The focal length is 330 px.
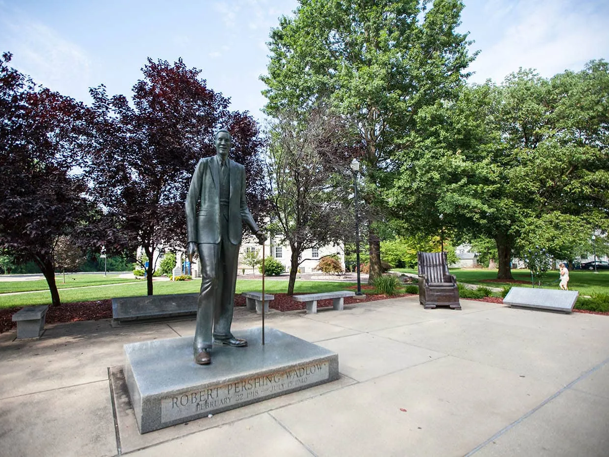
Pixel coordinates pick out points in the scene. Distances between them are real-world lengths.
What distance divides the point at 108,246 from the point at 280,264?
23797 millimetres

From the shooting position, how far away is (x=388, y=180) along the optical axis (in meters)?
15.6

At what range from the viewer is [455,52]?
52.8ft

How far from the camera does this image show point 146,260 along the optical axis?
31.6ft

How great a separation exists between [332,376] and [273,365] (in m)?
0.85

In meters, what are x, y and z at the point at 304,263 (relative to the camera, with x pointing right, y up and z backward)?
(-0.06, -3.74, -35.40)

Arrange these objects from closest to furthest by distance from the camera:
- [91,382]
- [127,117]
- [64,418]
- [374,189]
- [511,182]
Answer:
1. [64,418]
2. [91,382]
3. [127,117]
4. [374,189]
5. [511,182]

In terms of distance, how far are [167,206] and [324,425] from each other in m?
5.98

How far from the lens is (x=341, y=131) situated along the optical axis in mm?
11777

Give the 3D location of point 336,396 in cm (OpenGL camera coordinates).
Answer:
(33, -178, -351)

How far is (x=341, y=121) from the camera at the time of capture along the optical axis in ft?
38.6

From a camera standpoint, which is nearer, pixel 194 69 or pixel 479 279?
pixel 194 69

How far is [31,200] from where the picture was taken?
219 inches

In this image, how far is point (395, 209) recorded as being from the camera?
17287 mm

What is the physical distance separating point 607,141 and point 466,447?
73.3 ft

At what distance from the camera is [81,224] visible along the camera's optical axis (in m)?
6.91

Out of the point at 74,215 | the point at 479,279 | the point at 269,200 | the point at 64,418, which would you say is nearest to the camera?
the point at 64,418

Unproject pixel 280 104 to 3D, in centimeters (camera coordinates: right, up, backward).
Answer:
(-126, 641, -1690)

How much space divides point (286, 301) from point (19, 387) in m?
7.76

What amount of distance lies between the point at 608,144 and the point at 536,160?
14.7ft

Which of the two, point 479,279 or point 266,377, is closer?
point 266,377

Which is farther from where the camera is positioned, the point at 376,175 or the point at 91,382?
the point at 376,175

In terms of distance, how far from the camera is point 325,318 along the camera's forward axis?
26.8 ft
